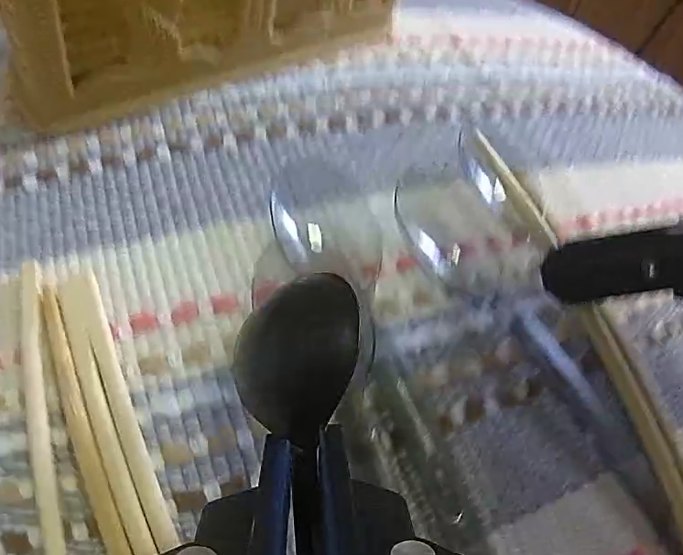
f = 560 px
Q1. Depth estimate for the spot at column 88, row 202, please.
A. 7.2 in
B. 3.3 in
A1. A

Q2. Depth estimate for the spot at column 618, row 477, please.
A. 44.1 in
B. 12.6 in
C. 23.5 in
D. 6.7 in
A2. D

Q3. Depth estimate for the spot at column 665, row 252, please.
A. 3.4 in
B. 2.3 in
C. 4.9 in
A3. C

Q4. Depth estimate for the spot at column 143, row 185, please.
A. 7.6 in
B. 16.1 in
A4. A

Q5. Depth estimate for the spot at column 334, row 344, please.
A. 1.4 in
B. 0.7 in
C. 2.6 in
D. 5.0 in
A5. D

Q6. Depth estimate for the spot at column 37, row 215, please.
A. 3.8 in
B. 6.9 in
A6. B

